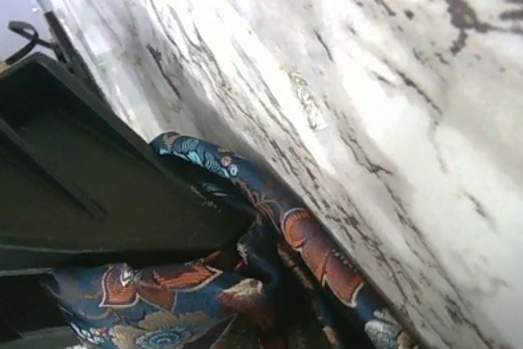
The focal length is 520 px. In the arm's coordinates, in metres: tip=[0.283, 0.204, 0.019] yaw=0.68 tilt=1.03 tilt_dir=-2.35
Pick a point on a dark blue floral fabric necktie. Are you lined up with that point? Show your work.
Dark blue floral fabric necktie: pixel (149, 320)
Where the gripper would land if lowered vertically: (310, 300)
Gap right in the image ~ -0.008 m
Gap up in the image ~ 0.017 m, after correcting for the viewing angle (in raw pixels, the point is below the landing spot)
Image right, in the arm's axes = (cos(yaw), sin(yaw)) = (cos(0.68), sin(0.68)) = (0.778, 0.629)
Image up, in the arm's axes = (-sin(yaw), cos(yaw)) = (-0.629, 0.778)
Move = gap right * image right + gap up * image up = -0.008 * (0.778, 0.629) + 0.017 * (-0.629, 0.778) = (-0.017, 0.008) m
Target = tip + move = (0.283, 0.204) + (-0.017, 0.008) = (0.266, 0.212) m
Length of the move = sqrt((-0.017)**2 + 0.008**2) = 0.019 m
Lined up (within 0.02 m)? 0.019 < 0.02, so yes
